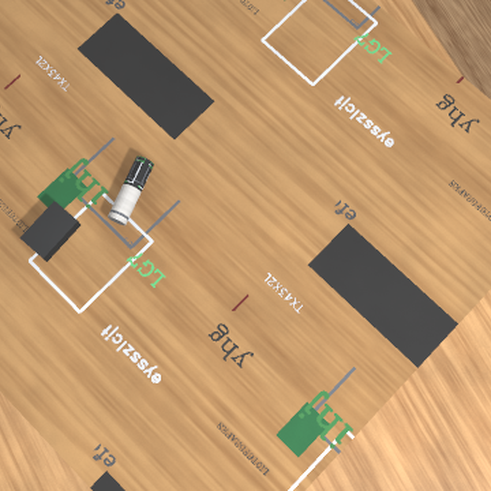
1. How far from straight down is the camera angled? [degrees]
~13 degrees
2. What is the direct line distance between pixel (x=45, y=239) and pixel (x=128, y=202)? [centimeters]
~6.4 centimeters
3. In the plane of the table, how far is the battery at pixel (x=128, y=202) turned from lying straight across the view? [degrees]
~67 degrees
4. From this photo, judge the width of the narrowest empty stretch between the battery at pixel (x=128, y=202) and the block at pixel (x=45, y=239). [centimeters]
~2.1 centimeters
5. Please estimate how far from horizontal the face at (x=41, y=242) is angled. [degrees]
~1 degree
